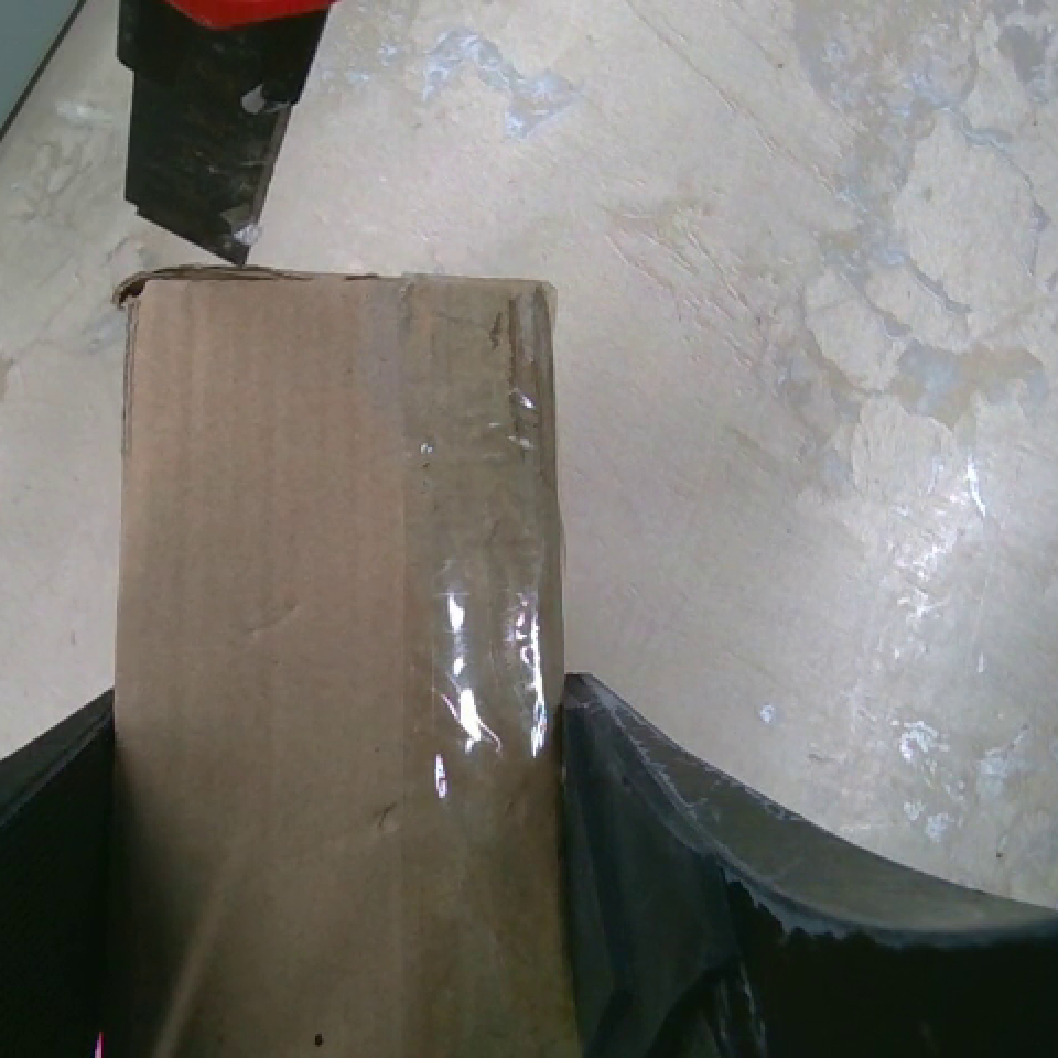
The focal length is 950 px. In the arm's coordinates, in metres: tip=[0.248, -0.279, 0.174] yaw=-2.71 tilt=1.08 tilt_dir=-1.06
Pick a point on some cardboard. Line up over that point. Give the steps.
Cardboard: at (338, 662)
Going straight down, the gripper lands at: (362, 692)
Gap right in the picture ≈ 0.003 m
Gap up in the picture ≈ 0.001 m
Picture right, in the arm's axes = (cos(yaw), sin(yaw)) = (cos(-2.71), sin(-2.71)) = (-0.908, -0.418)
Picture up, in the arm's axes = (-sin(yaw), cos(yaw)) = (0.418, -0.908)
Move = gap right × picture right + gap up × picture up = 0.003 × (-0.908, -0.418) + 0.001 × (0.418, -0.908) = (-0.002, -0.002) m
Target = tip + move = (0.248, -0.279) + (-0.002, -0.002) = (0.246, -0.281) m
Distance to move = √((-0.002)² + (-0.002)²) = 0.003 m
Already lined up (within 0.02 m)? 0.003 < 0.02, so yes
